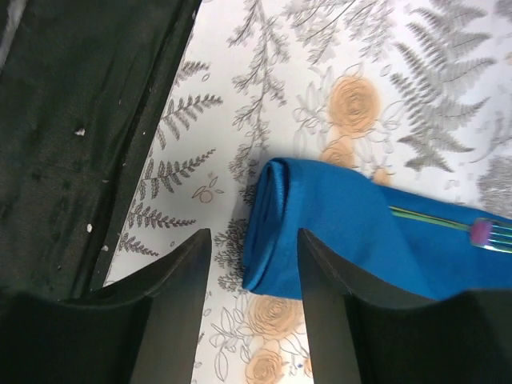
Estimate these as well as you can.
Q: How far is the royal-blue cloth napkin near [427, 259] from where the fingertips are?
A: My estimate: 150 mm.
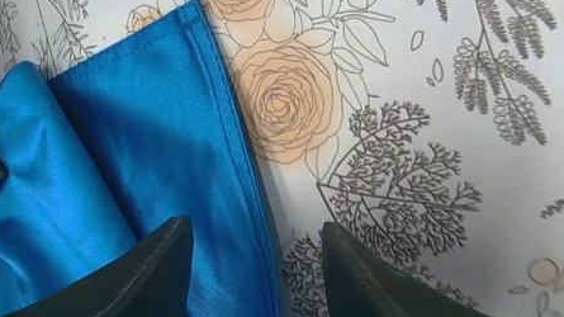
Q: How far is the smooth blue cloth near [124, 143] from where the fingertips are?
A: My estimate: 71 mm.
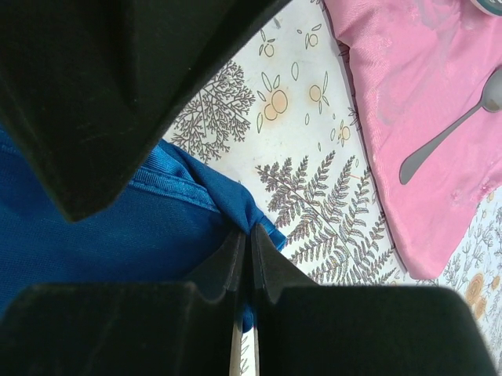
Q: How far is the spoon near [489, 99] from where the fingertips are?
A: My estimate: 240 mm.
